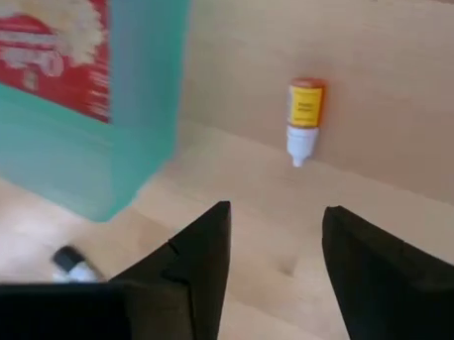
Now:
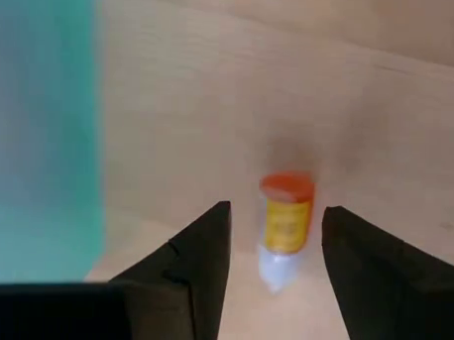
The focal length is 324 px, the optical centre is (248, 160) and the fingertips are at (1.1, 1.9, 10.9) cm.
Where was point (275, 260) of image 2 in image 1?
[298, 133]
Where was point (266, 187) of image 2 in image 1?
[293, 81]
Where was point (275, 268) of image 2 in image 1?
[298, 142]
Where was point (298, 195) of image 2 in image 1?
[315, 84]
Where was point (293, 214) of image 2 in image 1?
[311, 97]
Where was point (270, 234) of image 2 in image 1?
[295, 113]
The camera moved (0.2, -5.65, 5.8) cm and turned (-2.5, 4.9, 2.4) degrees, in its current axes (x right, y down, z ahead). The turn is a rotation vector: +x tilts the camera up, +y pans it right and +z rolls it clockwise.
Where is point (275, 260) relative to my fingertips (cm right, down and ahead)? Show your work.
In image 1: (298, 133)
Lens distortion: small
With the camera's turn undone = (298, 133) rotated by (2.5, -4.9, -2.4) degrees = (269, 118)
Disparity in y = 118 - 260 = -142 px
Pixels from centre = 118 - 160 = -42 px
Depth = (focal length * move down - pixels from centre * move ahead) / disparity = (324 * (-5.65) - (-42) * 5.8) / (-142) = (-1830.6 - (-243.6)) / (-142) = -1587 / (-142) = 11.2 cm
Right of the camera = (x - centre x) * depth / focal length = (275 - 248) * 11.2 / 324 = 0.9 cm
Down from the camera = (y - centre y) * depth / focal length = (260 - 160) * 11.2 / 324 = 3.5 cm
From the fingertips = (right, down, depth) - fingertips = (0.9, 3.5, 11.2) - (1.1, 1.9, 10.9) = (-0.2, 1.6, 0.3) cm
Between the fingers? maybe
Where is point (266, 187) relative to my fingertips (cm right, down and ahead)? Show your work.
In image 1: (293, 81)
Lens distortion: small
With the camera's turn undone = (293, 81) rotated by (2.5, -4.9, -2.4) degrees = (262, 65)
Disparity in y = 65 - 187 = -122 px
Pixels from centre = 65 - 160 = -95 px
Depth = (focal length * move down - pixels from centre * move ahead) / disparity = (324 * (-5.65) - (-95) * 5.8) / (-122) = (-1830.6 - (-551)) / (-122) = -1279.6 / (-122) = 10.5 cm
Right of the camera = (x - centre x) * depth / focal length = (266 - 248) * 10.5 / 324 = 0.6 cm
Down from the camera = (y - centre y) * depth / focal length = (187 - 160) * 10.5 / 324 = 0.9 cm
From the fingertips = (right, down, depth) - fingertips = (0.6, 0.9, 10.5) - (1.1, 1.9, 10.9) = (-0.5, -1.0, -0.4) cm
Between the fingers? maybe
